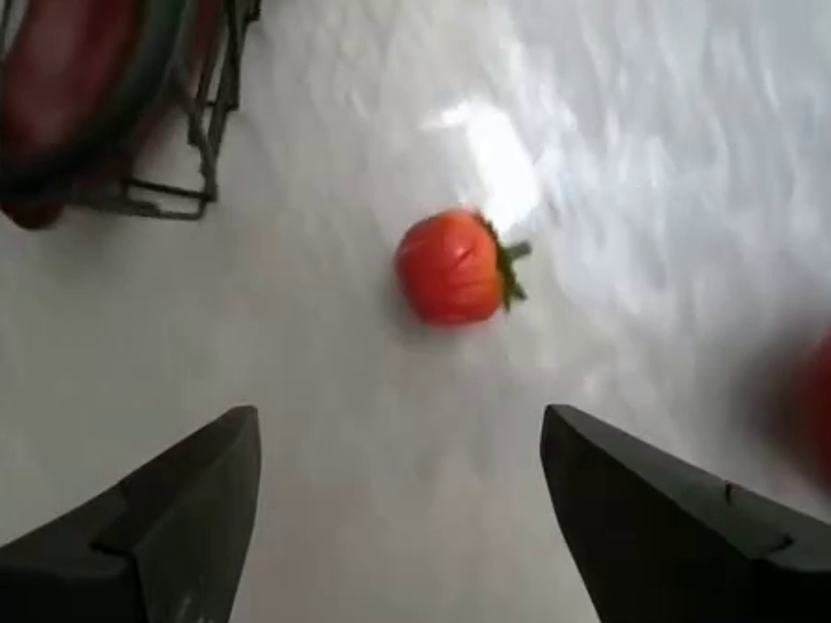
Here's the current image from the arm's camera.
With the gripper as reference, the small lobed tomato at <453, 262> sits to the right.
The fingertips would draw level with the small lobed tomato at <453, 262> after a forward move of 54 mm.
